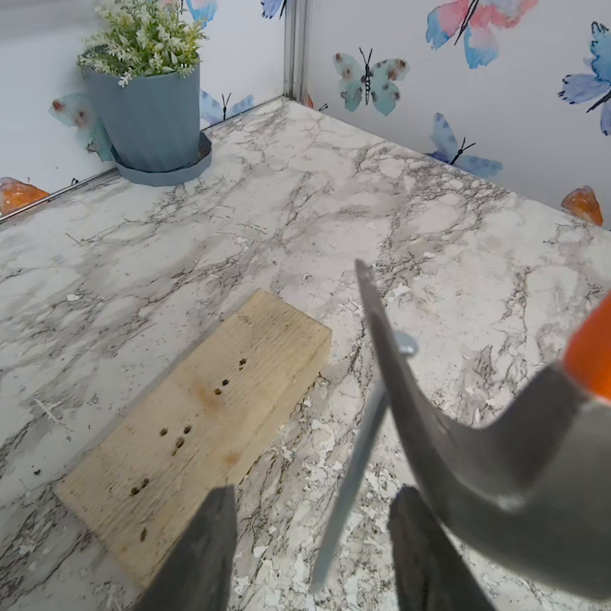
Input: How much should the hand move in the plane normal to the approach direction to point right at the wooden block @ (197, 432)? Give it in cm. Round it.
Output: 7 centimeters to the left / 12 centimeters down.
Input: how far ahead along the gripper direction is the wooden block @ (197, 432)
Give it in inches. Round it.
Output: Approx. 5 inches.
